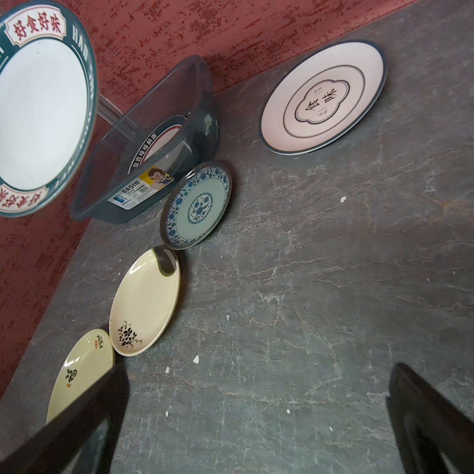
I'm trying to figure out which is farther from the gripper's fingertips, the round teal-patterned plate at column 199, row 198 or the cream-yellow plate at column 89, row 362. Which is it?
The cream-yellow plate
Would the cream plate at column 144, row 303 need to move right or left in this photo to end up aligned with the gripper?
Right
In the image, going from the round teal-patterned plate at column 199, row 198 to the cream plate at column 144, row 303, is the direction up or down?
Down
